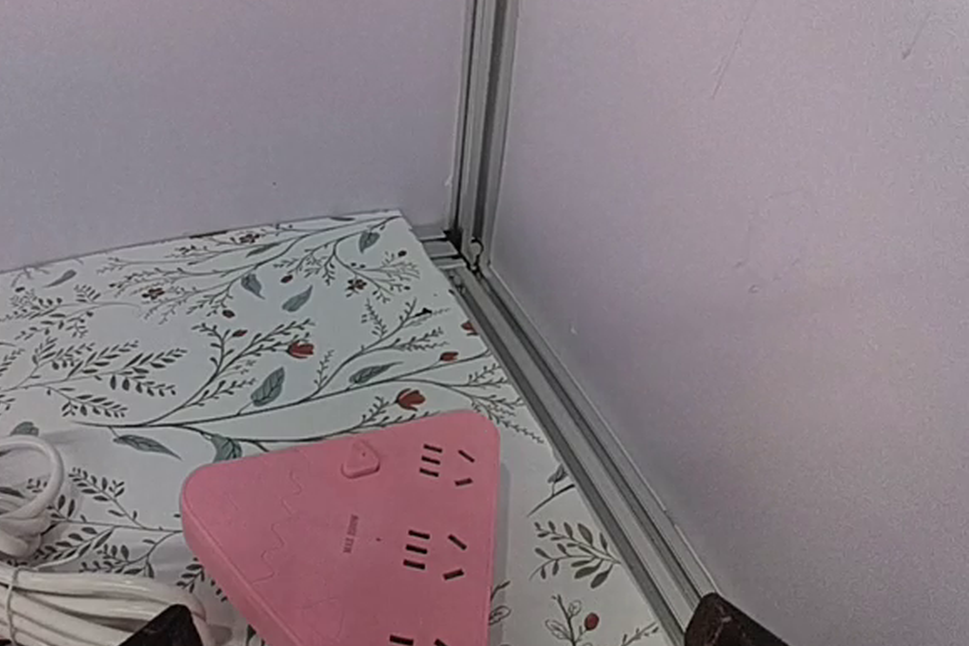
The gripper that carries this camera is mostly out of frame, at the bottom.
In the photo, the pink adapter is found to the left of the gripper.
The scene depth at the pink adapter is 7.3 inches.
